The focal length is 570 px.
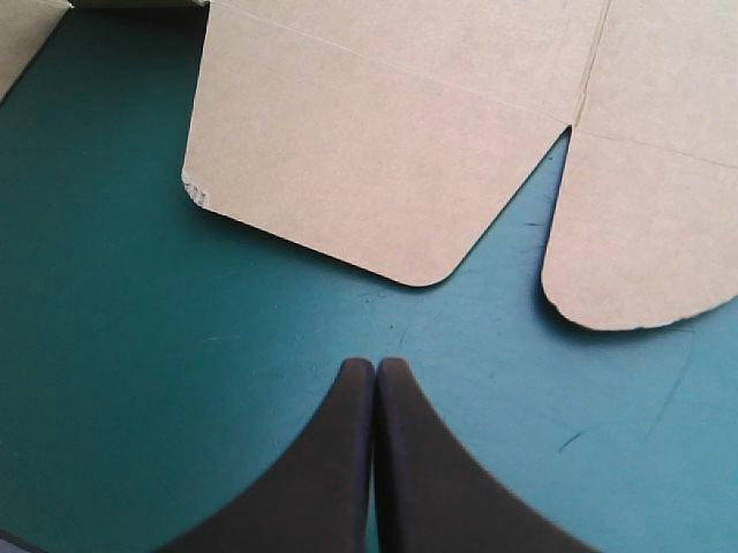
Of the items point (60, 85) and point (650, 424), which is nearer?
point (650, 424)

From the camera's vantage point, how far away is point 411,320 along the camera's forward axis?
236 millimetres

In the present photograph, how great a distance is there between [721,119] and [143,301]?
26.9 centimetres

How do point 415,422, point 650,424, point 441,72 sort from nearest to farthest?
1. point 415,422
2. point 650,424
3. point 441,72

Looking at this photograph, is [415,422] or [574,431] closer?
[415,422]

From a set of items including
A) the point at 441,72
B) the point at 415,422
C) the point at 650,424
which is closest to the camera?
the point at 415,422

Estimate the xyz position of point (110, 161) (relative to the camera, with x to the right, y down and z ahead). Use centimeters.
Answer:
(-12.4, -4.2, 27.7)

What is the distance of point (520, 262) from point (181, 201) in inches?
6.14

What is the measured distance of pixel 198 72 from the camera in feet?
0.972

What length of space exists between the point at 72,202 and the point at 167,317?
7.8 cm

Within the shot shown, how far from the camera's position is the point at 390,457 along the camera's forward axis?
0.084 m

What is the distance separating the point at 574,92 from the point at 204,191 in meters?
0.179

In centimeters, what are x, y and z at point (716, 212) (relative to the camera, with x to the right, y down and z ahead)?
(14.7, -1.6, 24.1)

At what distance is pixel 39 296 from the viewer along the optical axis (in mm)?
252

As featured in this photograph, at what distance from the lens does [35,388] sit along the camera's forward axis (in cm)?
23.6

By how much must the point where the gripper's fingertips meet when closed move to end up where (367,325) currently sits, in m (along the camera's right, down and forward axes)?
(-0.001, -0.001, 0.114)

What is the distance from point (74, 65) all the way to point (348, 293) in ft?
0.640

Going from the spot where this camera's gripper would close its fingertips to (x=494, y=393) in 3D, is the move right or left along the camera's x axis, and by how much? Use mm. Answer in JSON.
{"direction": "right", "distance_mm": 48}

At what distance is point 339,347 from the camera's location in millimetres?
234

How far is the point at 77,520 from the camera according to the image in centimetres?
21.5

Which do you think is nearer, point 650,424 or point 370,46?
point 650,424

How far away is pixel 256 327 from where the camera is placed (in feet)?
0.786

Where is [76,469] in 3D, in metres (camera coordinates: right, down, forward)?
(-0.112, 0.085, 0.222)

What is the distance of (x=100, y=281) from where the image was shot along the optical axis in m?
0.253

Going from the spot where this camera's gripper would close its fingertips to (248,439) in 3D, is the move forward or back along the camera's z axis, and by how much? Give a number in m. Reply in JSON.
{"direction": "forward", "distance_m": 0.100}

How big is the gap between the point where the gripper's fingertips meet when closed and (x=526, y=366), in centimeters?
12.0

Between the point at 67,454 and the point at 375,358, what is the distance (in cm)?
12.6
